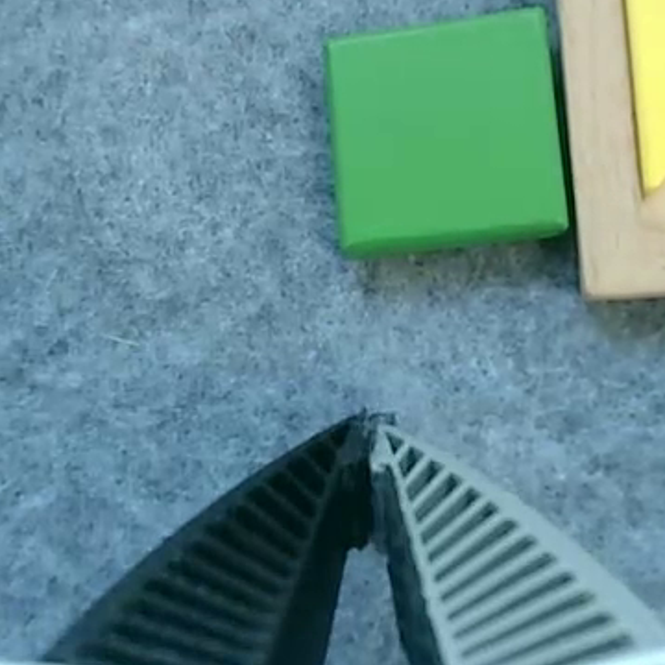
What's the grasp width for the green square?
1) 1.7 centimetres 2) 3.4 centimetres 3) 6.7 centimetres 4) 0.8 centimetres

2) 3.4 centimetres

